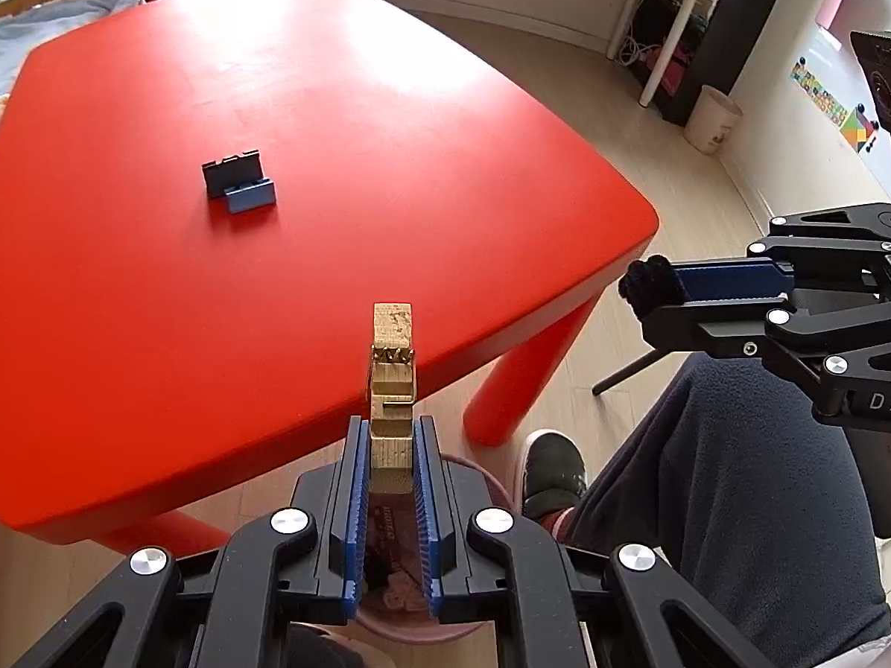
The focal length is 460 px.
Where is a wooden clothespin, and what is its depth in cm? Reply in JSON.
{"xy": [392, 359], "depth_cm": 13.3}
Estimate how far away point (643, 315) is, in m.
0.141
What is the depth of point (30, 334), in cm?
21.5
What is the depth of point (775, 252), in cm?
13.0
